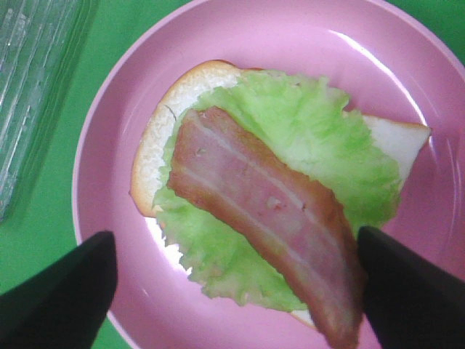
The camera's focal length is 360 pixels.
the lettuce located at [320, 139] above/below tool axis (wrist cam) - up 0.7 inches
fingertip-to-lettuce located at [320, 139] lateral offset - right 1.8 inches
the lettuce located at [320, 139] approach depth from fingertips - 2.8 inches
